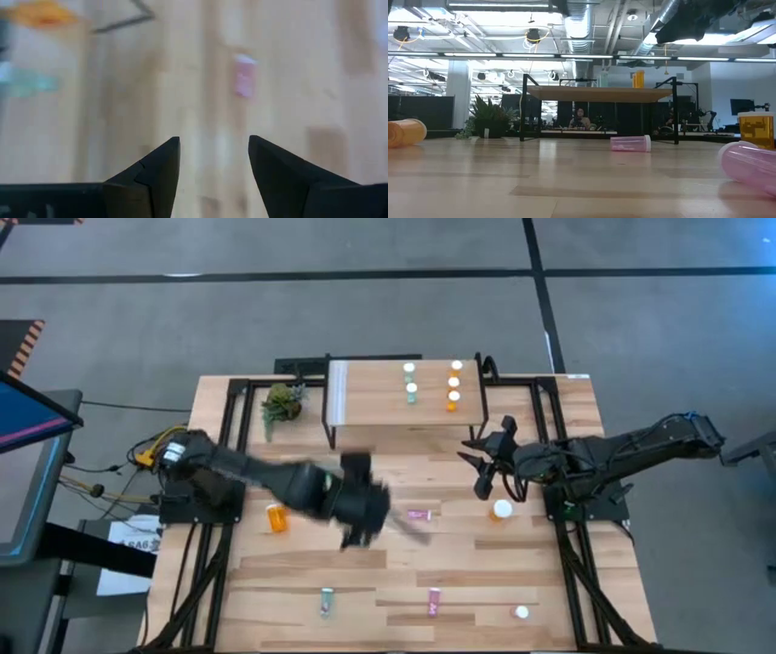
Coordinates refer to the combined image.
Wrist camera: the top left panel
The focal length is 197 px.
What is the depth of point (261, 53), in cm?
32.7
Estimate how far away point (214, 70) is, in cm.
35.5
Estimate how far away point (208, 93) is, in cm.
35.4
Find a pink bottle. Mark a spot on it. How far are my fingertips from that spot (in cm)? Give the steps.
Where the fingertips would meet: at (214, 145), depth ≈ 11.0 cm
Pink bottle: at (244, 76), depth ≈ 33.3 cm
Ahead = object depth − fingertip depth = 33.3 − 11.0 = 22.3 cm
Right of the fingertips ≈ 7.1 cm
Down from the fingertips ≈ -7.7 cm
Straight-line distance = √(ahead² + right² + down²) = √(22.3² + 7.1² + (-7.7)²) = 24.6 cm
